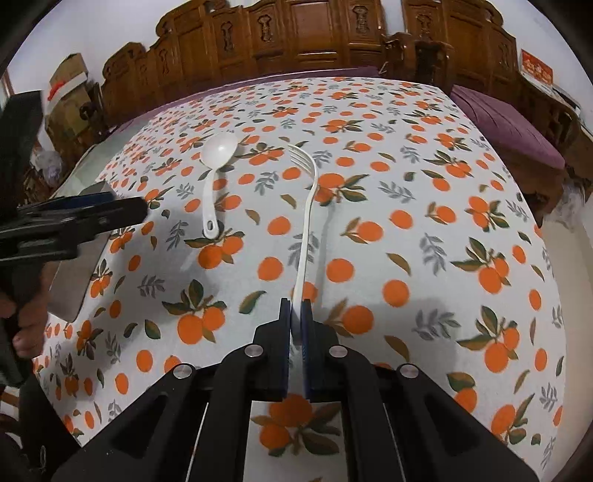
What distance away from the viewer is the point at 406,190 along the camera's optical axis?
203 mm

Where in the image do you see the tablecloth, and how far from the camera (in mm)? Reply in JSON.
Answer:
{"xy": [426, 222], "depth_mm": 179}

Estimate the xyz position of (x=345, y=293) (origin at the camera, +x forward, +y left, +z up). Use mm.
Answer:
(159, -36, -31)

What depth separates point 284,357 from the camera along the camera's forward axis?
0.079m

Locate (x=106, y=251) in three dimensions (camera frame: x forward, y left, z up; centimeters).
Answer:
(23.4, 25.8, -0.2)

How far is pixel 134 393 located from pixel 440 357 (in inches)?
9.64

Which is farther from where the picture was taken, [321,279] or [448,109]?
[448,109]

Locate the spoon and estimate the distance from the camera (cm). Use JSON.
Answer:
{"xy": [219, 150], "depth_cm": 27.3}

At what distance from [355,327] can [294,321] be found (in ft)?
0.179

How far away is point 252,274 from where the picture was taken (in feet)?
0.588

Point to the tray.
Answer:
(74, 281)

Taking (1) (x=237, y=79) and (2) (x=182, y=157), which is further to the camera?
(1) (x=237, y=79)

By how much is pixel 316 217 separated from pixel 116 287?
0.757ft

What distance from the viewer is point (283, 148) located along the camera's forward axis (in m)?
0.273

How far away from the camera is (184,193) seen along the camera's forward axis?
0.258 m

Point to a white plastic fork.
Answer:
(307,222)

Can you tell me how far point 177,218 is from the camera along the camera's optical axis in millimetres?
235

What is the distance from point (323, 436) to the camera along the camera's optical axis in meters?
0.107

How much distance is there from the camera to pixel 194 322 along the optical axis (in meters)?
0.163

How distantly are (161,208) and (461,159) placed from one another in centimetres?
39.3
